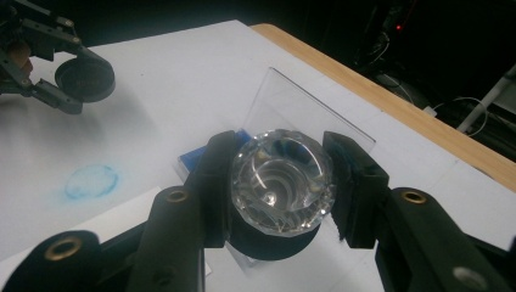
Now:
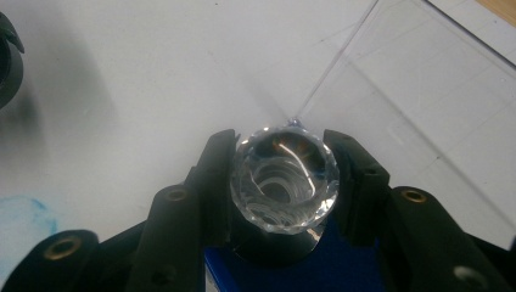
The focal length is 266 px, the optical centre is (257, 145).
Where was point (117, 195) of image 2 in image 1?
[150, 164]
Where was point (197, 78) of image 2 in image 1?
[192, 115]
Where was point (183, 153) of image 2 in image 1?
[185, 147]
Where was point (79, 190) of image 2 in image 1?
[129, 162]
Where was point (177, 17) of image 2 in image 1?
[181, 88]
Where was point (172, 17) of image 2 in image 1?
[178, 88]
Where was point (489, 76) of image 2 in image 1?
[347, 116]
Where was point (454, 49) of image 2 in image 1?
[330, 104]
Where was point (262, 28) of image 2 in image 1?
[228, 94]
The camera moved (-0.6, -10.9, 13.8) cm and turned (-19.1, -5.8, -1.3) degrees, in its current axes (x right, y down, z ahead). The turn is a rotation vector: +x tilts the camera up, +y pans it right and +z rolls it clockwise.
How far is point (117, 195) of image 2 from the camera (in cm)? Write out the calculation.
Match in image 1: (150, 164)
Lens distortion: small
With the camera's turn undone = (150, 164) rotated by (19.1, 5.8, 1.3) degrees = (178, 72)
Disparity in y = 72 - 195 = -123 px
Pixels from centre = 72 - 145 = -73 px
Depth = (focal length * move down - pixels from centre * move ahead) / disparity = (266 * (-10.9) - (-73) * 13.8) / (-123) = (-2899.4 - (-1007.4)) / (-123) = -1892 / (-123) = 15.4 cm
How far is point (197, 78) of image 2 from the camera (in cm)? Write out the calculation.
Match in image 1: (192, 115)
Lens distortion: small
With the camera's turn undone = (192, 115) rotated by (19.1, 5.8, 1.3) degrees = (217, 18)
Disparity in y = 18 - 78 = -60 px
Pixels from centre = 18 - 145 = -127 px
Depth = (focal length * move down - pixels from centre * move ahead) / disparity = (266 * (-10.9) - (-127) * 13.8) / (-60) = (-2899.4 - (-1752.6)) / (-60) = -1146.8 / (-60) = 19.1 cm
